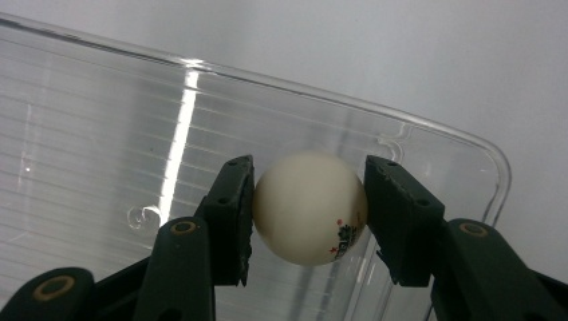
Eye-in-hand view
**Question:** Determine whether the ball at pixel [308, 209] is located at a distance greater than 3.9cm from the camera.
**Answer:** Yes.

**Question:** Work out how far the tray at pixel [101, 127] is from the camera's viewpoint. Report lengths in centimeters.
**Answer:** 16.4

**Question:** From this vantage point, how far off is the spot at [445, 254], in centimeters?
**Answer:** 6.6

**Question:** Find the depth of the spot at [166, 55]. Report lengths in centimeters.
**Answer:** 15.8

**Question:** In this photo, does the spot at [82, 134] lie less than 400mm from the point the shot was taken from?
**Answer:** Yes.

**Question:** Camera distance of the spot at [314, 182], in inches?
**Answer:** 3.1

